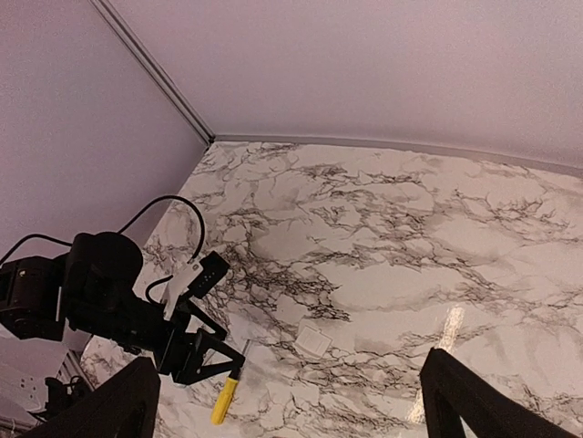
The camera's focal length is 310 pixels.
<question>Give me the depth of the surface at [54, 67].
(a) 0.322 meters (b) 0.526 meters</question>
<answer>(b)</answer>
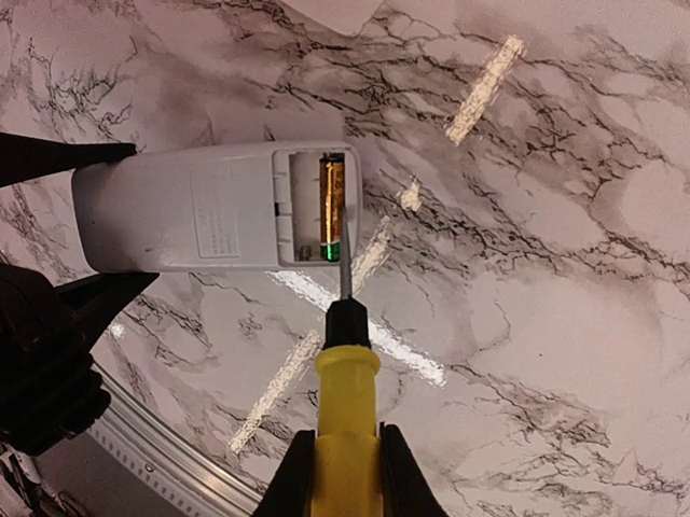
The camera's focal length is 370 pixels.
<question>Give me the depth of the surface at [308, 472].
(a) 0.073 meters (b) 0.011 meters (c) 0.039 meters (d) 0.021 meters</question>
<answer>(a)</answer>
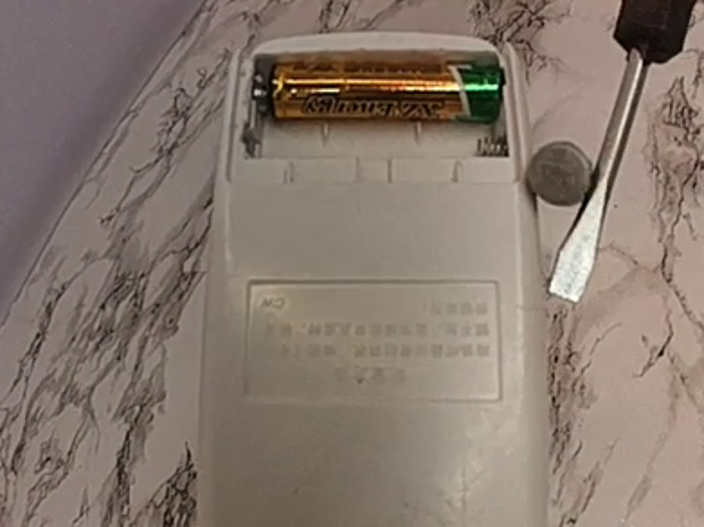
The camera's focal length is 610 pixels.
<question>Give me the depth of the surface at [695, 196].
(a) 0.545 meters (b) 0.274 meters</question>
<answer>(b)</answer>
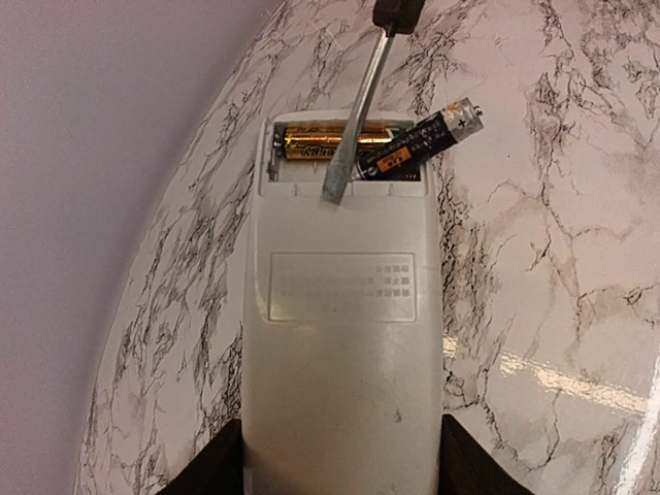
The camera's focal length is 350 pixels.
<question>Give me the depth of the surface at [270, 174].
(a) 0.051 meters (b) 0.407 meters (c) 0.101 meters (d) 0.203 meters</question>
<answer>(c)</answer>
